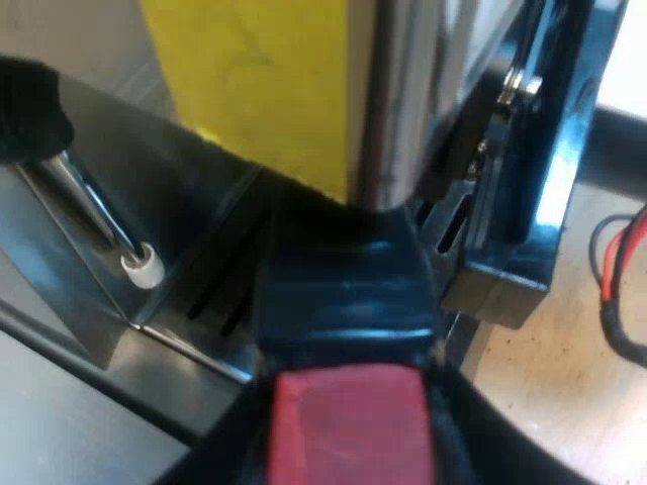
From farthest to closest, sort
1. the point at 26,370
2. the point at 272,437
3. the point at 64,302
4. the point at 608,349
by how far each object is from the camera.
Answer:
the point at 608,349
the point at 26,370
the point at 64,302
the point at 272,437

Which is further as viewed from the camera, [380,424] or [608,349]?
[608,349]

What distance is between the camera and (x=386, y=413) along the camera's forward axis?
0.081 m

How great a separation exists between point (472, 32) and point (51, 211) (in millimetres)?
158

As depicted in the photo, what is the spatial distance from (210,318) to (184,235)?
37 mm

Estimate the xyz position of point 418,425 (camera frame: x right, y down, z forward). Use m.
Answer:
(0.011, 0.022, 0.082)

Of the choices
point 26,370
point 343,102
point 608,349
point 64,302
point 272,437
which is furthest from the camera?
point 608,349

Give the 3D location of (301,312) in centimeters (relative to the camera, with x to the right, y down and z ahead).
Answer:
(-0.4, 0.8, 8.6)

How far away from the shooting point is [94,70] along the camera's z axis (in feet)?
0.276

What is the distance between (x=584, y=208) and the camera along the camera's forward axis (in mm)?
354

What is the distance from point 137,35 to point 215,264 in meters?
0.197

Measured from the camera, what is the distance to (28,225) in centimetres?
18.5

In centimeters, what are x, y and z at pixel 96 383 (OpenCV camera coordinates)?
(-9.4, 5.0, 24.6)

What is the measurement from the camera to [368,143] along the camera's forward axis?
68 mm

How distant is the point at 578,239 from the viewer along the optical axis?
0.343m

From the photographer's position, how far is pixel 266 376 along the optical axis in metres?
0.089

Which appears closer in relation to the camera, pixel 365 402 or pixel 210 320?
pixel 365 402

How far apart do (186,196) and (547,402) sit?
0.634 feet

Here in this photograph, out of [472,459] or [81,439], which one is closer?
[472,459]

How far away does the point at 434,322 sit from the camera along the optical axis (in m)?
0.086

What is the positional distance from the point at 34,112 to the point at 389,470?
12.2 centimetres

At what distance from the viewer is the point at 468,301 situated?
145mm
